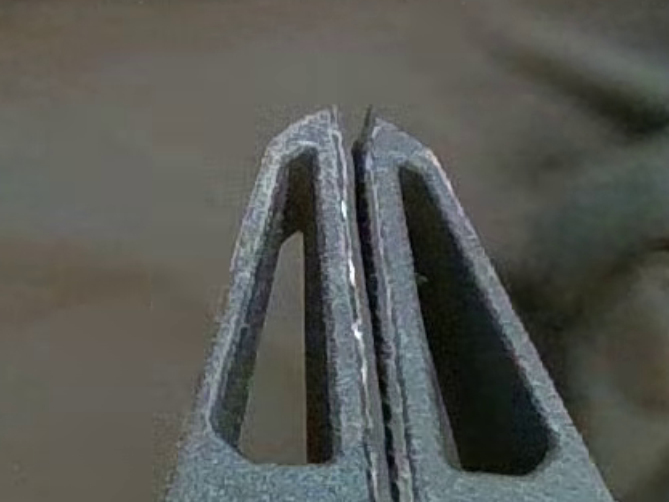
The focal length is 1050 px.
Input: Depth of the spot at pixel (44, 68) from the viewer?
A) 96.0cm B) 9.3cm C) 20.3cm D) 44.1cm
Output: C) 20.3cm
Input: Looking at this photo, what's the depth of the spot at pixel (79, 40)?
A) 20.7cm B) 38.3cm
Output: A) 20.7cm
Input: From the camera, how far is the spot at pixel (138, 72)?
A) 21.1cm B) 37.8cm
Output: A) 21.1cm
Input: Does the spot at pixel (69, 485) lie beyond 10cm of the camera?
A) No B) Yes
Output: B) Yes
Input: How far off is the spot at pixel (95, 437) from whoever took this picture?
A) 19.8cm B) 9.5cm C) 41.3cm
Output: A) 19.8cm
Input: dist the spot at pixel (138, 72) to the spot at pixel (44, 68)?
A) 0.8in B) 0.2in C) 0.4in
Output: A) 0.8in
